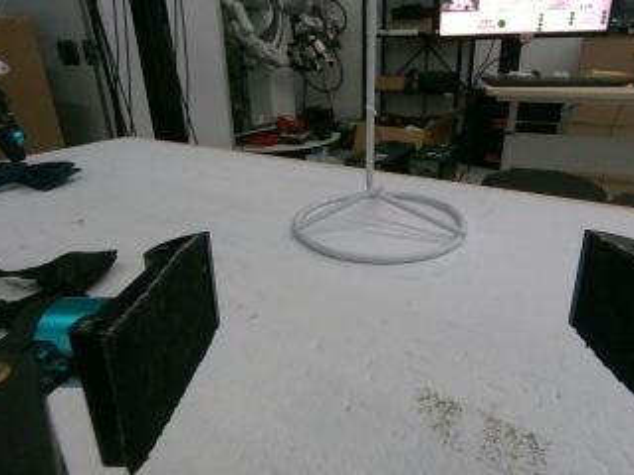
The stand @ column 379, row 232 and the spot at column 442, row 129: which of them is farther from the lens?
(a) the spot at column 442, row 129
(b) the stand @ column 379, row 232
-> (a) the spot at column 442, row 129
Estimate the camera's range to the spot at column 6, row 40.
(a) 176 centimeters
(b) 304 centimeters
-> (a) 176 centimeters
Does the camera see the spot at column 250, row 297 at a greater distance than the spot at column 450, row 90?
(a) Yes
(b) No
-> (b) No
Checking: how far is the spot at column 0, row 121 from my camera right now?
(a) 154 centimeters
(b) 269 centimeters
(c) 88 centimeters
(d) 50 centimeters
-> (d) 50 centimeters
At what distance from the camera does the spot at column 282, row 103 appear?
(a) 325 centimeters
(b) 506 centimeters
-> (a) 325 centimeters
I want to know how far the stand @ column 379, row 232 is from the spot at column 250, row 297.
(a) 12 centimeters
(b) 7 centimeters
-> (a) 12 centimeters
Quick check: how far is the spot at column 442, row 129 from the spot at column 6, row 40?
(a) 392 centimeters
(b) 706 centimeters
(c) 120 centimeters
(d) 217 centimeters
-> (d) 217 centimeters
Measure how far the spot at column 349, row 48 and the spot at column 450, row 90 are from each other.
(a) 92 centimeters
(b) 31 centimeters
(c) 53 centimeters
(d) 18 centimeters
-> (a) 92 centimeters
